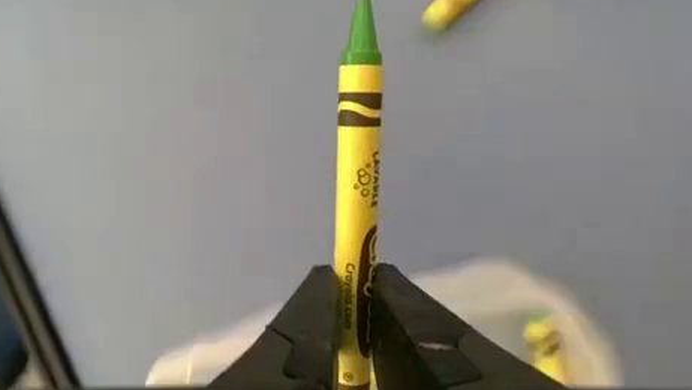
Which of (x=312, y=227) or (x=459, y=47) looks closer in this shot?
(x=459, y=47)

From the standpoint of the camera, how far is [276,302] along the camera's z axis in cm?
19.7

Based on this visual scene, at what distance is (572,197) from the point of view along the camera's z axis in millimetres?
160

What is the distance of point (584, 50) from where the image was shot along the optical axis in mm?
152

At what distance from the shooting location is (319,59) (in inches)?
6.91

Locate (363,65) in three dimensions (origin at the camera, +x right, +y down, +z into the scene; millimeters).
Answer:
(3, -23, 90)

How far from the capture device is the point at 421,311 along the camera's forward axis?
0.080 m

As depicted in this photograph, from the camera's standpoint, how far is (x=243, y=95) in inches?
7.33

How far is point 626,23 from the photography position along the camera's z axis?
0.487 feet

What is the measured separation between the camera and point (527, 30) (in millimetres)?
156

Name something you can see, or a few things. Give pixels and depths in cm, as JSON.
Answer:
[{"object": "yellow-green crayon", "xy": [358, 150], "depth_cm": 9.2}]

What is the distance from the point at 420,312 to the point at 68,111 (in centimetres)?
19.8

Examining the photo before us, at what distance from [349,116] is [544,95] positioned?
9.1 centimetres

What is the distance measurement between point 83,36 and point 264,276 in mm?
128

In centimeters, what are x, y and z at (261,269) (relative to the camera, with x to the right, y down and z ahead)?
(-3.5, 3.0, 19.6)

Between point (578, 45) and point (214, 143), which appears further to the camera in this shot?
point (214, 143)

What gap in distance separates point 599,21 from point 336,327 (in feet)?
0.419

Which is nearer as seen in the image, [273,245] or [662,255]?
[662,255]
